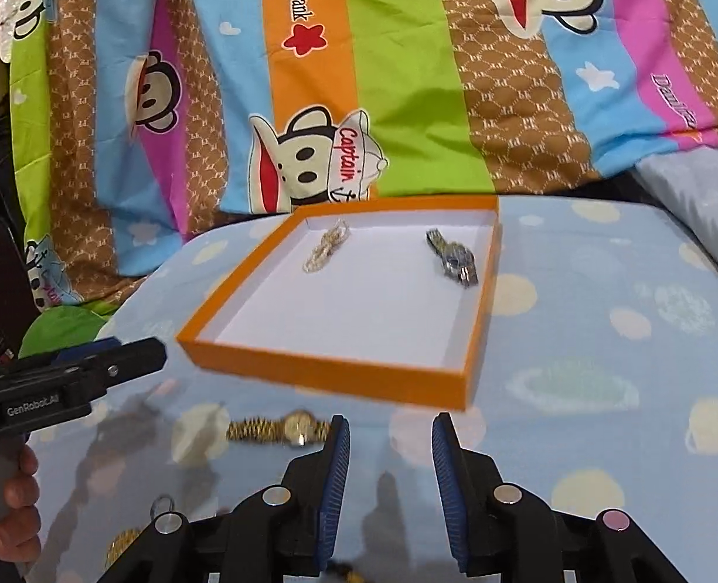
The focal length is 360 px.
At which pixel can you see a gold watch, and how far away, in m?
(283, 429), 0.192 m

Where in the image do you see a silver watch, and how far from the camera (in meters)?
(453, 263), 0.267 meters

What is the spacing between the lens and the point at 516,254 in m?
0.276

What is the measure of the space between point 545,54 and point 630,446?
0.525m

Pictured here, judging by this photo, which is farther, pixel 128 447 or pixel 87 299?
pixel 87 299

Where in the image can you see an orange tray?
(330, 369)

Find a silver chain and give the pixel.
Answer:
(327, 252)

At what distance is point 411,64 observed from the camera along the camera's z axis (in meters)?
0.446

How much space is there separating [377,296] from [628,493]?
0.215m

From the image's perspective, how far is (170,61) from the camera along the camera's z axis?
569 millimetres

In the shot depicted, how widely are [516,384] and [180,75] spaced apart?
79.1 centimetres

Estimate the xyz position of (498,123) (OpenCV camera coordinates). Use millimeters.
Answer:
(182, -235, 434)

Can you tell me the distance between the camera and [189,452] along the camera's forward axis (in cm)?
20.1

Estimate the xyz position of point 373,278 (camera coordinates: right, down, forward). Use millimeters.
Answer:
(12, -11, 297)

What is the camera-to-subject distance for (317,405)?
20.4cm

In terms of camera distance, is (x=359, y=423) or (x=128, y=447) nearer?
(x=359, y=423)

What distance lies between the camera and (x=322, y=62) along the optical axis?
0.480 metres

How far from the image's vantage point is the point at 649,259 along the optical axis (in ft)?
0.752

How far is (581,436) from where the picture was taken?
0.466 ft

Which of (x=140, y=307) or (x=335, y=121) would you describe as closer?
(x=140, y=307)

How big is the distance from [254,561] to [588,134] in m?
0.487
